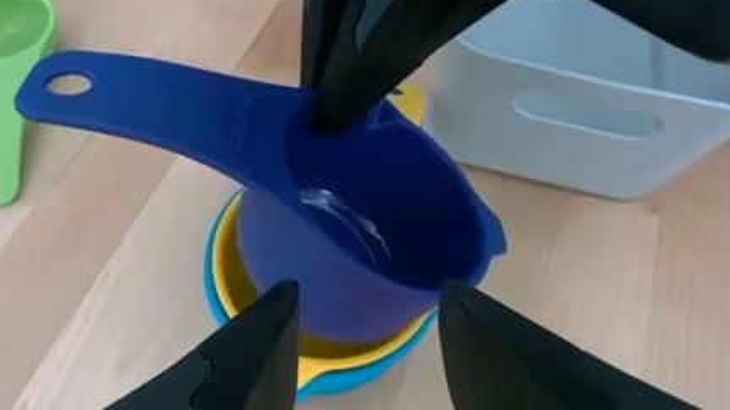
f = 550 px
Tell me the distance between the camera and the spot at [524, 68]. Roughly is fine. 219 millimeters
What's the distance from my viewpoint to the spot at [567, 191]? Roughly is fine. 289 millimeters
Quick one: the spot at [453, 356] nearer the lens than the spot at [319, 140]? Yep
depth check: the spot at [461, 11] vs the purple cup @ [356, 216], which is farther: The purple cup @ [356, 216]
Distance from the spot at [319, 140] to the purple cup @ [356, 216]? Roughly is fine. 32 millimeters
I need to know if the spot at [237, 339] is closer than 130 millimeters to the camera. Yep
